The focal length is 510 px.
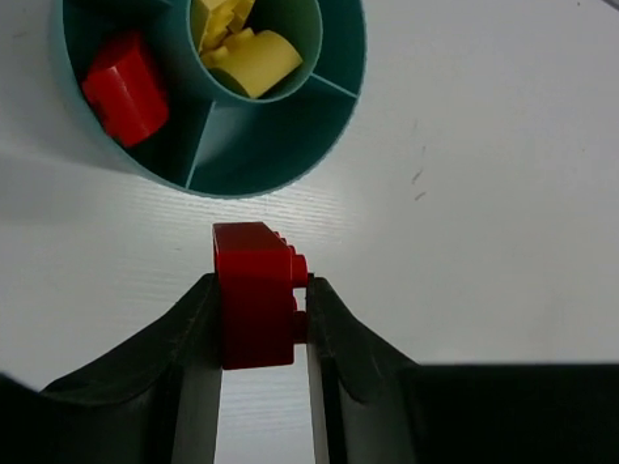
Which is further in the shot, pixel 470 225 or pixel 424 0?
pixel 470 225

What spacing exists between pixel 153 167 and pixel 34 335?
0.404 ft

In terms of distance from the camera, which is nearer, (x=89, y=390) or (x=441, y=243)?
(x=89, y=390)

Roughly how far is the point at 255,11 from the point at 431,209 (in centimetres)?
24.9

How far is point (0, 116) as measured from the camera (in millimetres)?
262

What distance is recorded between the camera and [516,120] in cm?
47.6

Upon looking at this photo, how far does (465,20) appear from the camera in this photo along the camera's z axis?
16.72 inches

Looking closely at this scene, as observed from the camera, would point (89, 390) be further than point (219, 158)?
No

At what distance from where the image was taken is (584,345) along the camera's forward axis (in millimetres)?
598

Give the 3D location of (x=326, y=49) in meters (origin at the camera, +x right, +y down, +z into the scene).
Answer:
(0.009, -0.100, 0.279)

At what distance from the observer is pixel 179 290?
1.083 feet

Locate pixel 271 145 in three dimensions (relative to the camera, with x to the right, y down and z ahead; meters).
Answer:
(-0.022, -0.051, 0.299)

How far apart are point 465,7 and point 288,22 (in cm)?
25.0

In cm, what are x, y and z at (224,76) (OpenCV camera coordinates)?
(-3.8, -6.9, 22.6)

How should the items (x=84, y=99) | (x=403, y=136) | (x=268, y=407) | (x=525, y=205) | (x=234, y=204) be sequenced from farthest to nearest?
(x=525, y=205), (x=403, y=136), (x=268, y=407), (x=234, y=204), (x=84, y=99)

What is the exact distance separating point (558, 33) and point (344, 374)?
0.52 metres

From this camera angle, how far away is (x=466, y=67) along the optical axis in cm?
43.3

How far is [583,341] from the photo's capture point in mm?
594

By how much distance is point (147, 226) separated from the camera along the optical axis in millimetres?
312

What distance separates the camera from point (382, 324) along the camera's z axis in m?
0.43

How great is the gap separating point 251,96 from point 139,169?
0.06 m

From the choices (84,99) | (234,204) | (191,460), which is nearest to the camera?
(191,460)

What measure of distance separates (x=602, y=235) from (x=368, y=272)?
1.083 ft
